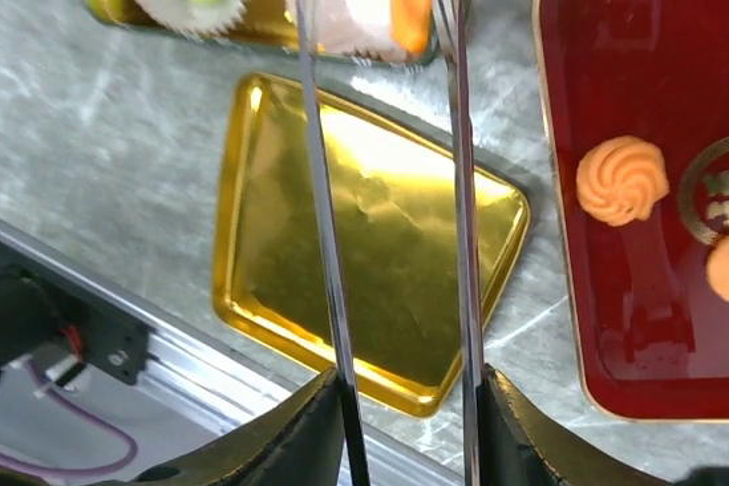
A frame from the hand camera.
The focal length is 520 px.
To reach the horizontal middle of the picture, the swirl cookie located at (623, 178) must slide left.
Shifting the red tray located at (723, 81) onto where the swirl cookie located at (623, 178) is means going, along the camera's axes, 1.4 in to the left, 1.5 in down and 0.8 in forward.
